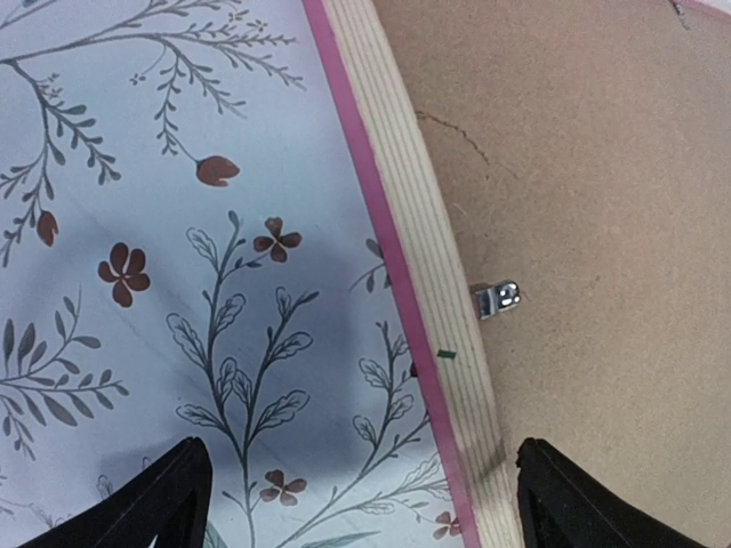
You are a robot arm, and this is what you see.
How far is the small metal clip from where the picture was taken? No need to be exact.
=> 4 inches
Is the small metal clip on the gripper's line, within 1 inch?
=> No
